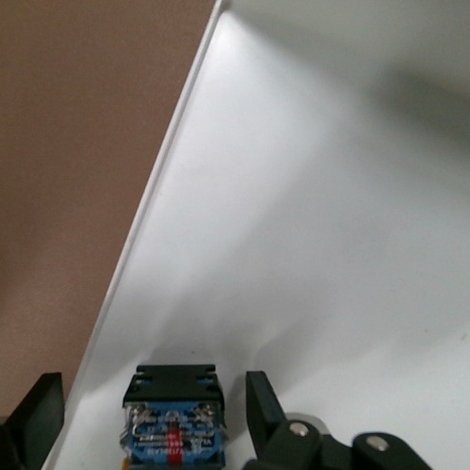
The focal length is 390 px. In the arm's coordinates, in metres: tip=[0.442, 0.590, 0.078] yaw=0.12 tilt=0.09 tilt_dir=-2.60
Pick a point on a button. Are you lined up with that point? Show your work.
Button: at (174, 446)
Going straight down, the gripper lands at: (153, 384)
Offset right in the picture ≈ 0.010 m
Offset up in the picture ≈ -0.012 m
Picture right, in the arm's axes = (cos(yaw), sin(yaw)) = (cos(0.12), sin(0.12)) = (0.993, 0.120)
Picture up, in the arm's axes = (-sin(yaw), cos(yaw)) = (-0.120, 0.993)
Move = offset right · picture right + offset up · picture up = 0.010 · (0.993, 0.120) + (-0.012) · (-0.120, 0.993) = (0.011, -0.011) m
Target = tip + move = (0.442, 0.590) + (0.011, -0.011) = (0.453, 0.579) m
Distance to move = √(0.011² + (-0.011)²) = 0.016 m
Lined up (within 0.02 m)? 0.016 < 0.02, so yes
